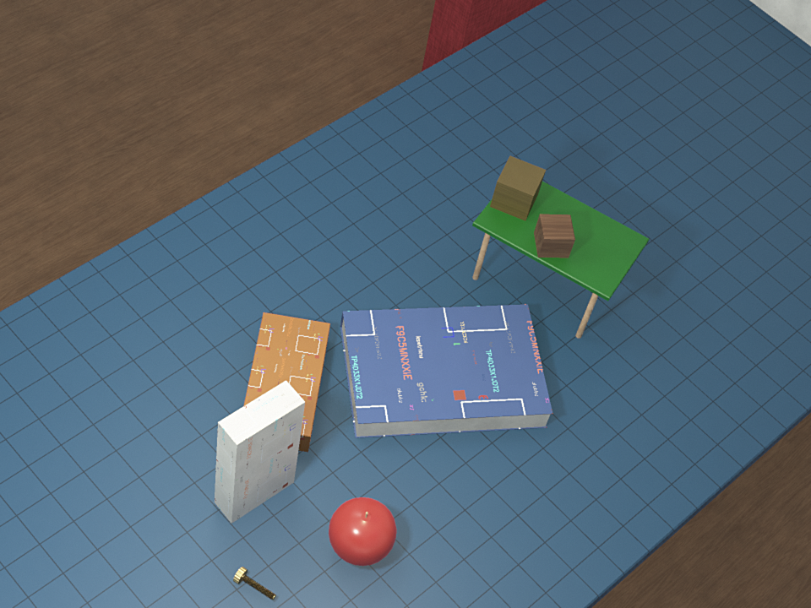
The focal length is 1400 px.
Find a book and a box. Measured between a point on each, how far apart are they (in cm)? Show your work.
Book: pixel (443, 371), depth ≈ 174.1 cm
Box: pixel (258, 451), depth ≈ 152.3 cm
Difference across the image ≈ 22.2 cm
Depth difference = 174.1 - 152.3 = 21.8 cm
Distance = sqrt(difference across the image^2 + depth difference^2) = sqrt(22.2^2 + 21.8^2) = 31.1 cm
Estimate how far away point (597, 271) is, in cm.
176.3
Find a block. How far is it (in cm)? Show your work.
Position in the image: (517, 187)
Opposite edges: (507, 213), (527, 163)
Size in pixels = sqrt((527 - 507)^2 + (213 - 163)^2) = 54 px
Physical size ≈ 6.8 cm
Distance from the camera = focal length * physical size / size in pixels = 1400 * 6.8 / 54 = 176.3 cm
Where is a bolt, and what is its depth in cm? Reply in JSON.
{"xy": [252, 583], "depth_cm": 156.7}
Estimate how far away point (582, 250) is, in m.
1.78
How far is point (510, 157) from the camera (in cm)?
179.0
